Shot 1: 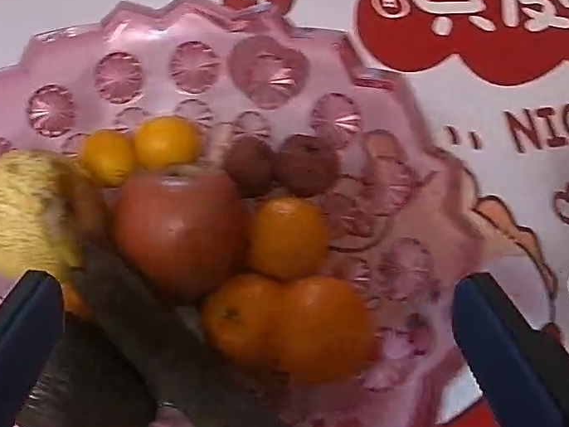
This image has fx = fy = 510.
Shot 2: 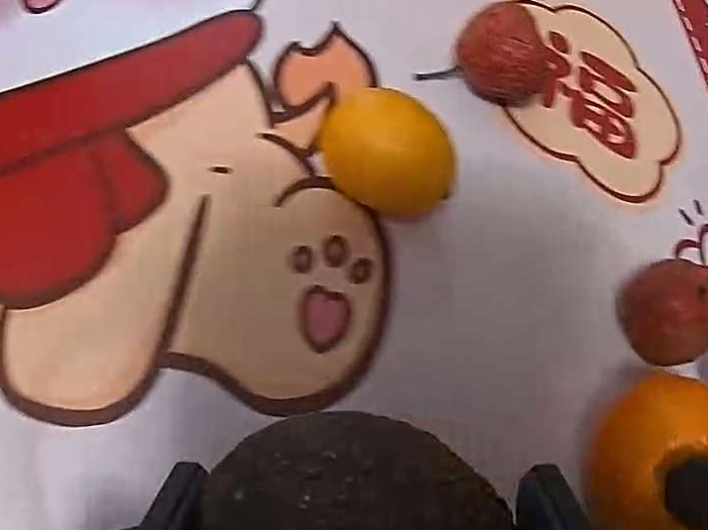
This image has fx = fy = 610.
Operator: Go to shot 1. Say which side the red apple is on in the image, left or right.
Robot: left
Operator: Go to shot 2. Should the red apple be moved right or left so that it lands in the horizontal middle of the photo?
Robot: left
